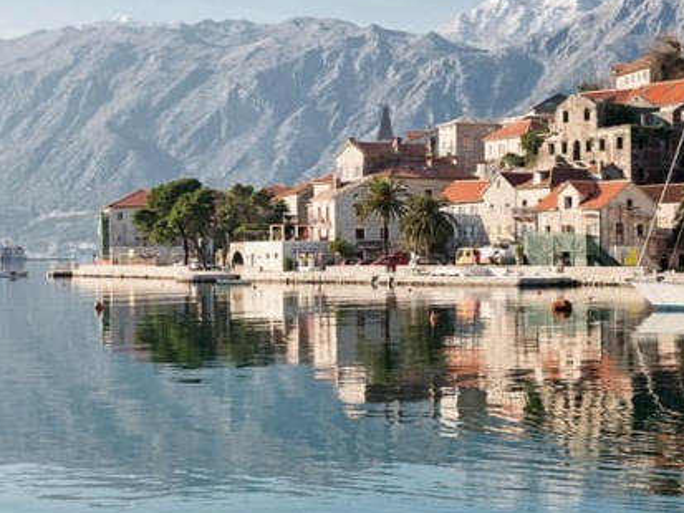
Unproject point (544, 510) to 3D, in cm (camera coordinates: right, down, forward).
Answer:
(326, 411, 2139)

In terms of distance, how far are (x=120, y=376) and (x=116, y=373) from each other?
3.67 feet

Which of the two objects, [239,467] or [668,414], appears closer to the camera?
[239,467]

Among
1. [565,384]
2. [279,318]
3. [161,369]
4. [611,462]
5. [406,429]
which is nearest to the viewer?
[611,462]

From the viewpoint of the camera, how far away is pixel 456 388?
1483 inches

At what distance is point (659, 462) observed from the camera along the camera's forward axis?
25.1 m

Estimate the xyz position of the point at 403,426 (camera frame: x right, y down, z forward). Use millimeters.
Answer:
(1404, 3890, 30501)

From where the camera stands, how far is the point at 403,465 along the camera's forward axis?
25.7 m

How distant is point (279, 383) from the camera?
40361 millimetres

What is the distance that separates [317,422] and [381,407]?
106 inches

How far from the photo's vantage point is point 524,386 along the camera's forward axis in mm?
37486

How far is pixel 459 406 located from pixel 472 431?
4.32 metres

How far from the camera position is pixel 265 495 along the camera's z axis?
23.4m

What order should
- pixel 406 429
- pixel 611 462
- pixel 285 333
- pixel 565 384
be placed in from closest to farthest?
pixel 611 462, pixel 406 429, pixel 565 384, pixel 285 333

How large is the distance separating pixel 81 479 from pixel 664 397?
16103 millimetres

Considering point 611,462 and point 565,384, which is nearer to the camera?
point 611,462

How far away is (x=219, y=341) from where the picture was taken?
188 feet

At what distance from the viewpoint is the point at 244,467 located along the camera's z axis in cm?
2618

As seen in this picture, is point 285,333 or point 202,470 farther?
point 285,333

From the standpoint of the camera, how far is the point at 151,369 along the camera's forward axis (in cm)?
4621

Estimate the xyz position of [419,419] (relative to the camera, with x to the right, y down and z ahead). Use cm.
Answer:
(184, 385, 3137)

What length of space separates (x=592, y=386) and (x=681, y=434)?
9.11 m

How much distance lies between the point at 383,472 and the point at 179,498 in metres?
4.01
